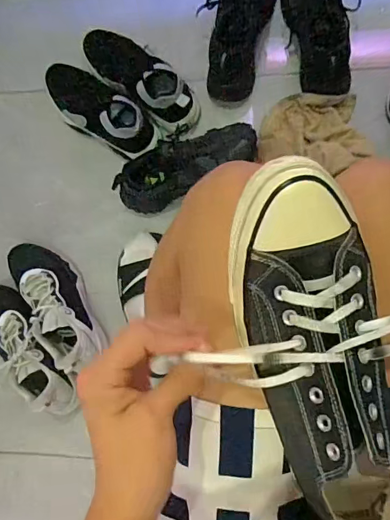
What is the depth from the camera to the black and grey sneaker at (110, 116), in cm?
87.2
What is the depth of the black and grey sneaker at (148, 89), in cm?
87.4
